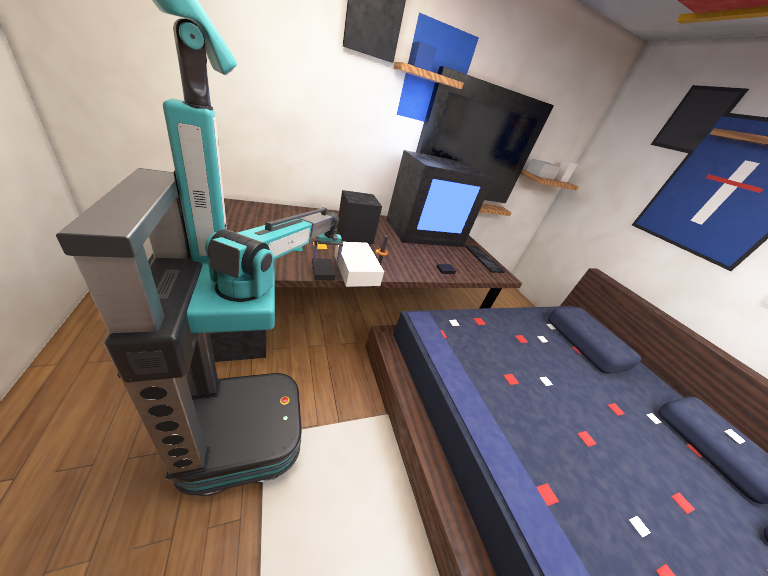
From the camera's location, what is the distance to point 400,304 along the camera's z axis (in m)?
2.857

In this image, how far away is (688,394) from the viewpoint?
6.327ft

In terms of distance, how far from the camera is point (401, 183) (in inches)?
91.40

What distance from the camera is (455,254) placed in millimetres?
2365

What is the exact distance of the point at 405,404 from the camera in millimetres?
1670

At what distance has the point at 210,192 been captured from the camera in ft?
2.797

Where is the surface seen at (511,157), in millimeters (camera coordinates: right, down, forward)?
(1212, -1241, 2637)

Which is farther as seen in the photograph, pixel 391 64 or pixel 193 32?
pixel 391 64

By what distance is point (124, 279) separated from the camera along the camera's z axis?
610 millimetres

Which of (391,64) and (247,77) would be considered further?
(391,64)

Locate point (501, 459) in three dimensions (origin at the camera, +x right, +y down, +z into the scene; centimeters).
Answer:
(53.7, 78.4, 126.8)

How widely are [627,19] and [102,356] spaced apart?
4.446 meters

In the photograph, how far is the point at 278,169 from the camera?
7.201 feet

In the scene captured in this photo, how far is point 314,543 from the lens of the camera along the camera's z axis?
4.088ft

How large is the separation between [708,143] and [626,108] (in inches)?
30.98

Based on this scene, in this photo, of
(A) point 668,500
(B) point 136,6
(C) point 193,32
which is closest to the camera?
(C) point 193,32

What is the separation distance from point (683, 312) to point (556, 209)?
154.0cm

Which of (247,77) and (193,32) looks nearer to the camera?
(193,32)

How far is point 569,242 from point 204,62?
3.451m

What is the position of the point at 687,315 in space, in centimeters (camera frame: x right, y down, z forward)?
(240.1, 21.8, 219.4)

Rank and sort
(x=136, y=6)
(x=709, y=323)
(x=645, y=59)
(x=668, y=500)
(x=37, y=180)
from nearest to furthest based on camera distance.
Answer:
(x=668, y=500) < (x=136, y=6) < (x=37, y=180) < (x=709, y=323) < (x=645, y=59)

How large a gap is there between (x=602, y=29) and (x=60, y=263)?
438.7cm

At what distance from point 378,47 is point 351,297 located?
196.0cm
